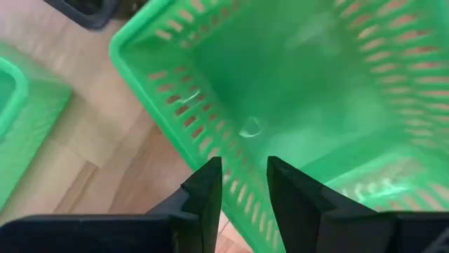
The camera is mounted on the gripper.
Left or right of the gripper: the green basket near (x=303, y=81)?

right

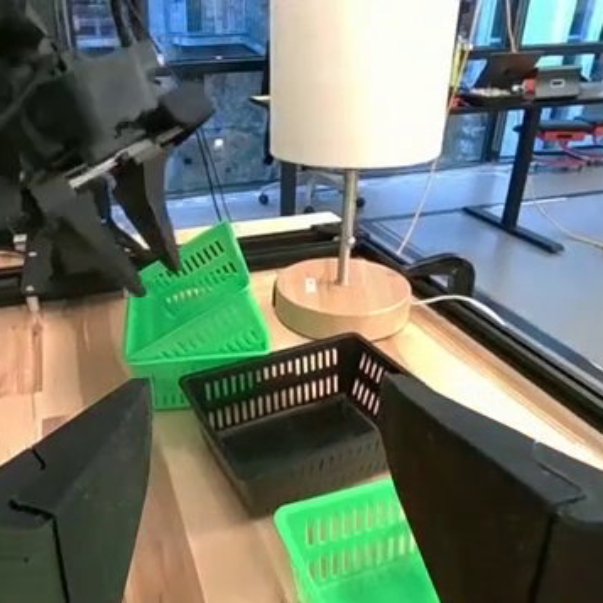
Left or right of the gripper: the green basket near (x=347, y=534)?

right

